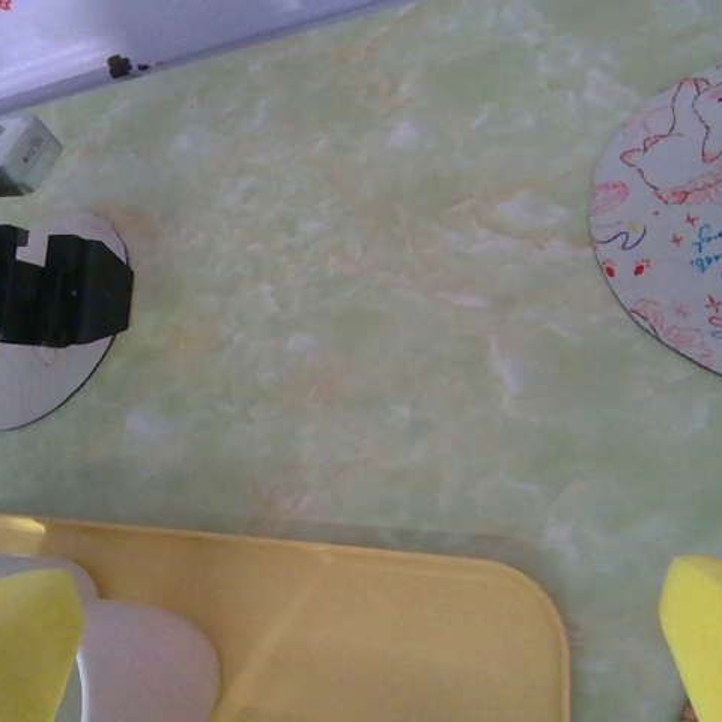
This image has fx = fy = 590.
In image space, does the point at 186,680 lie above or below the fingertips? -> Below.
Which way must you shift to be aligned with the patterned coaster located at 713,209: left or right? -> Right.
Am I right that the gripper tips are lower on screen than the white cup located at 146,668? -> No.
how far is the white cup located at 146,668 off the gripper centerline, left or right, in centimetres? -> Left by 9 centimetres.
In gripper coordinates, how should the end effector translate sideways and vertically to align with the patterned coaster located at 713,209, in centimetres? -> Right by 17 centimetres / up by 2 centimetres.
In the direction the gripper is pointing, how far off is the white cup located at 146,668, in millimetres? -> 90 millimetres.
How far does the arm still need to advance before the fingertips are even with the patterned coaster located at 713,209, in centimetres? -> 22 centimetres.
